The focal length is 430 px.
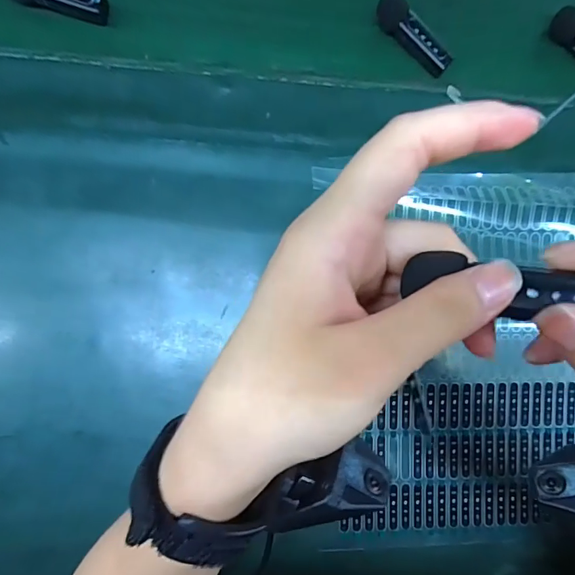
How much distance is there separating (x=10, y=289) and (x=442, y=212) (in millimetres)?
292

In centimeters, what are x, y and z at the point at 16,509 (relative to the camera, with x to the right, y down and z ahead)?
(-18.1, 15.1, 28.6)

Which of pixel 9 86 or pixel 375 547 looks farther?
pixel 9 86

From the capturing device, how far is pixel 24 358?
0.300 m

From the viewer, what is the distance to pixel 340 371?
10.2 cm

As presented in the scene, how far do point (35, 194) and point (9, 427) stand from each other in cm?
15.4

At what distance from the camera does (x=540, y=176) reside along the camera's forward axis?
309 mm

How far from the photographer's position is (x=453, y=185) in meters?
0.303

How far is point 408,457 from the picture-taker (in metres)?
0.288

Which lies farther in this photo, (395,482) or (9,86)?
(9,86)

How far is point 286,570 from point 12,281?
0.265 metres

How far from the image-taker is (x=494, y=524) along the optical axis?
0.280m

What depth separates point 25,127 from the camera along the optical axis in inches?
12.23

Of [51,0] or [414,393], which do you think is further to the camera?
[51,0]

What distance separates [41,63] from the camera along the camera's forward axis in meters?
0.327

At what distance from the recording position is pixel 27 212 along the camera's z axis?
1.002 ft

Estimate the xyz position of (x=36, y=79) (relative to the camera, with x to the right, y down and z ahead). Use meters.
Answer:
(-0.162, -0.133, 0.322)

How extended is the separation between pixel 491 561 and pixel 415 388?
0.142 meters

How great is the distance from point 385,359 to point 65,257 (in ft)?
0.880

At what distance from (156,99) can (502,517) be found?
382mm

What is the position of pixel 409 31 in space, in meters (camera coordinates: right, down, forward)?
(0.087, -0.173, 0.319)
